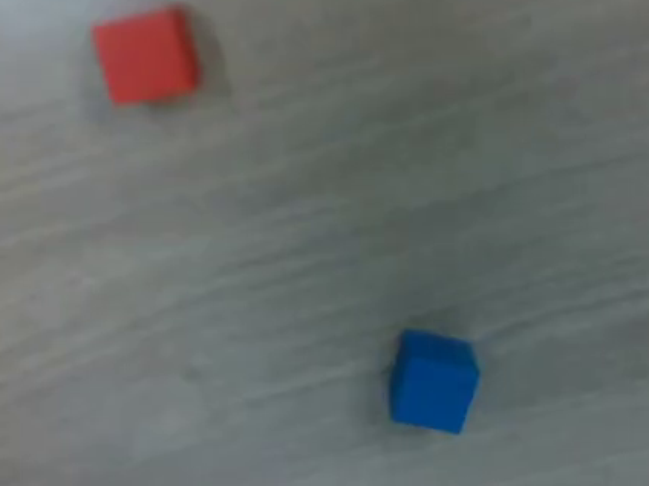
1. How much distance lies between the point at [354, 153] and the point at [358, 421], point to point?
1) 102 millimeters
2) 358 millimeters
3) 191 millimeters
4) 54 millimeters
1
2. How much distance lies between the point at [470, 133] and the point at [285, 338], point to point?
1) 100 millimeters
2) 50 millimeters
1
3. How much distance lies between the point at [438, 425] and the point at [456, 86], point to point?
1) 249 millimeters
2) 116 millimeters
2
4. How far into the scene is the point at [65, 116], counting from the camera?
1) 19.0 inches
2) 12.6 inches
2
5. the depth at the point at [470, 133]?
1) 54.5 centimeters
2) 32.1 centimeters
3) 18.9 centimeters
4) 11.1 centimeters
2
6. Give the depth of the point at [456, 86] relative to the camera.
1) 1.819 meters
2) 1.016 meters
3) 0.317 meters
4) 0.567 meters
3
